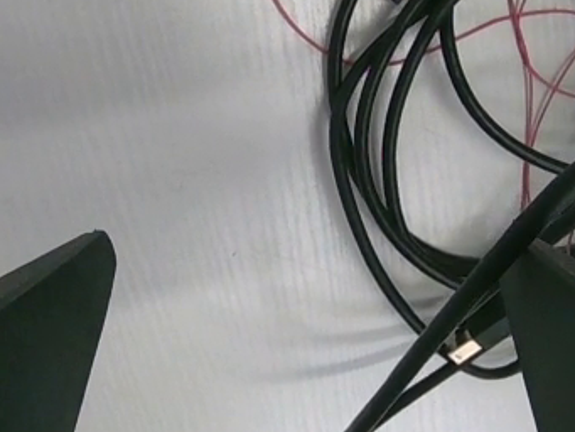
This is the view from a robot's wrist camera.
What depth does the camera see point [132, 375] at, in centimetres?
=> About 26.7 centimetres.
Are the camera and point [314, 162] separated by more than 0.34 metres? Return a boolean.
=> false
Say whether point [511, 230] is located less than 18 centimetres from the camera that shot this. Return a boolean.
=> true
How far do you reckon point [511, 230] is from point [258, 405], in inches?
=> Straight line: 6.9 inches.
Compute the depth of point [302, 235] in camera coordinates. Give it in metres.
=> I'd estimate 0.263 metres.
